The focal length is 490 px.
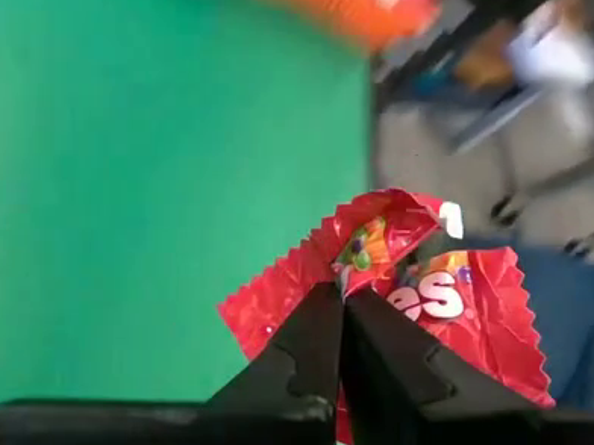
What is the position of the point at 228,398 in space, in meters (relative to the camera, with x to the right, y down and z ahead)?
(-0.008, 0.021, 0.057)

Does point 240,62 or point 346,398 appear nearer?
point 346,398

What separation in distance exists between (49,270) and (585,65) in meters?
1.03

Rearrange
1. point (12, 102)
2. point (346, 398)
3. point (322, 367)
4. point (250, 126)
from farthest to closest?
1. point (250, 126)
2. point (12, 102)
3. point (346, 398)
4. point (322, 367)

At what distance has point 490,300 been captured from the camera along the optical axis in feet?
0.40

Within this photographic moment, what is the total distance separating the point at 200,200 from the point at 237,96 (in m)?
0.08

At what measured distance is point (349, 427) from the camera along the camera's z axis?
0.09 meters

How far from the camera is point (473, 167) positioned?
2.04m

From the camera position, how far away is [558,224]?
224.7 cm

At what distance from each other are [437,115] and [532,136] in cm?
149.8

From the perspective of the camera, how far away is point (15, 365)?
19.5 cm

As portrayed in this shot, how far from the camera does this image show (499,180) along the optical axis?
213.3 centimetres

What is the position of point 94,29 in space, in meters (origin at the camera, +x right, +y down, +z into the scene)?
(-0.114, -0.109, 0.269)

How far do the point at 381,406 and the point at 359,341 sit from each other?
0.01 metres

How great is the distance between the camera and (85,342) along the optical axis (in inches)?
8.43

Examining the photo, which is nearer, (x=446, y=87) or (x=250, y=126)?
(x=250, y=126)

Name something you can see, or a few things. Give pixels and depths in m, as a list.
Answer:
- red packet (425, 301): 0.113 m

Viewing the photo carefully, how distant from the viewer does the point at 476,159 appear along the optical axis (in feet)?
6.81
